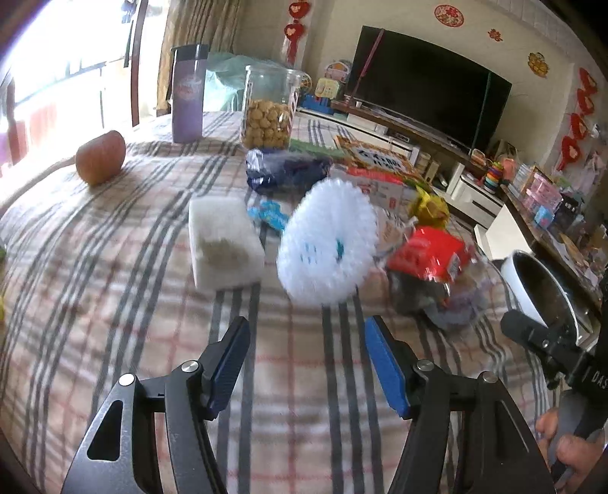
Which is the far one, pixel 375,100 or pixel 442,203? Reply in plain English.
Looking at pixel 375,100 and pixel 442,203, the one further back is pixel 375,100.
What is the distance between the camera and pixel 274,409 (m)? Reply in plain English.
Pixel 274,409 lies at roughly 0.130 m from the camera.
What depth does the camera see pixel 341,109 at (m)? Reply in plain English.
From where the picture was taken, pixel 341,109 is about 1.552 m away.
